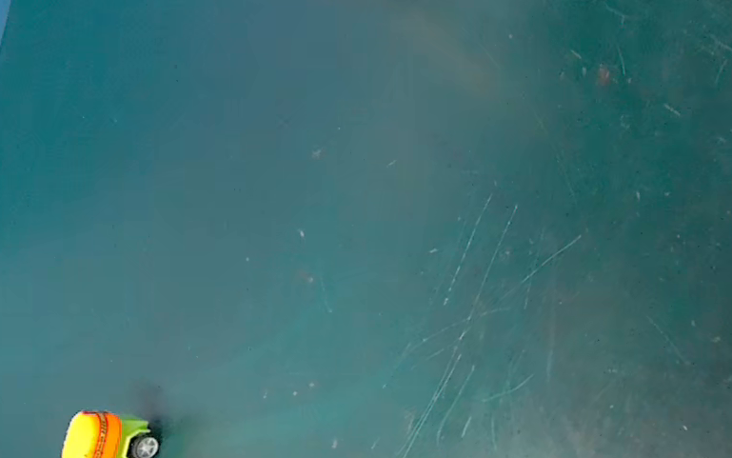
From the camera's point of view, is the surface at (551, 141) or the surface at (93, 223) farther away?
Answer: the surface at (93, 223)
quick q: the surface at (148, 333) under 840 millimetres from the cam? (yes/no)
Answer: yes
Looking at this photo, what's the depth of the surface at (15, 69)? Spell it out.
Answer: seven hundred twenty-six millimetres
Distance from camera to the surface at (412, 290) minus distance to the surface at (582, 223): what is it? Spell it out.
Answer: fifty-five millimetres
Distance between the surface at (227, 433) and the surface at (412, 290) please
Spell it out.
Answer: one hundred thirty-five millimetres
Work out how far the surface at (227, 433) is from the camera's viewpoint. Spell it out.
Answer: three hundred fifty-eight millimetres
